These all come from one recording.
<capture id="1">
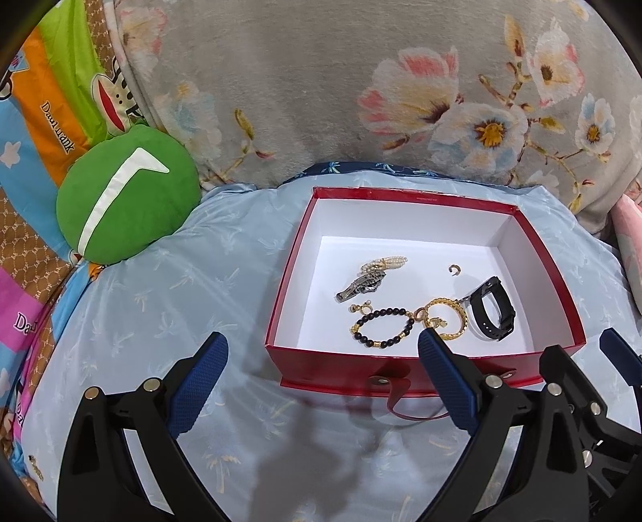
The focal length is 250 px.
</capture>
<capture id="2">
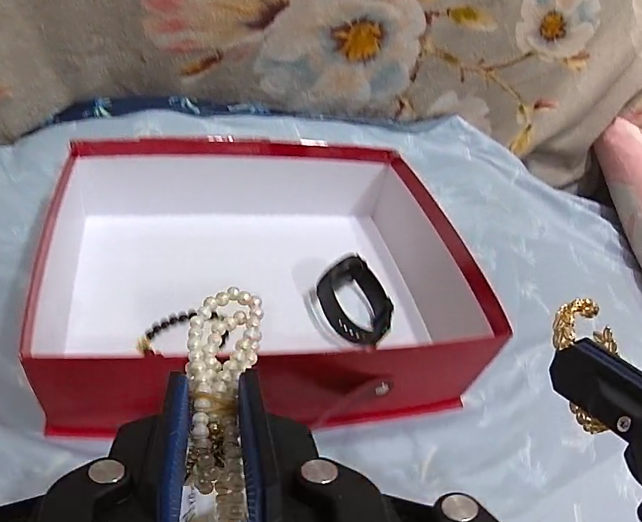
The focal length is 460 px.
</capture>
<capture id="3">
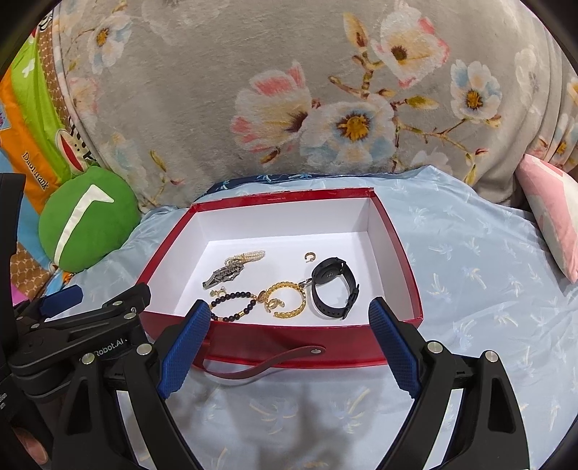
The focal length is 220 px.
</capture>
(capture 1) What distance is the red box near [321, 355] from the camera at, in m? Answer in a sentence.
The depth at the red box near [321, 355] is 0.170 m.

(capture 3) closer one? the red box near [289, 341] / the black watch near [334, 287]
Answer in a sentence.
Checking the red box near [289, 341] against the black watch near [334, 287], the one with less depth is the red box.

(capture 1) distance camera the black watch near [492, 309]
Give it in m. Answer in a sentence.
The camera is separated from the black watch near [492, 309] by 0.276 m.

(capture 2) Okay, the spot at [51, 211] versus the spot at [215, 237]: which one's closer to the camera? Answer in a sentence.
In the depth comparison of the spot at [51, 211] and the spot at [215, 237], the closer one is the spot at [51, 211].

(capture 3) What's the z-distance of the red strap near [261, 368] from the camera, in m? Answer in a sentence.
From where the picture was taken, the red strap near [261, 368] is about 0.187 m away.

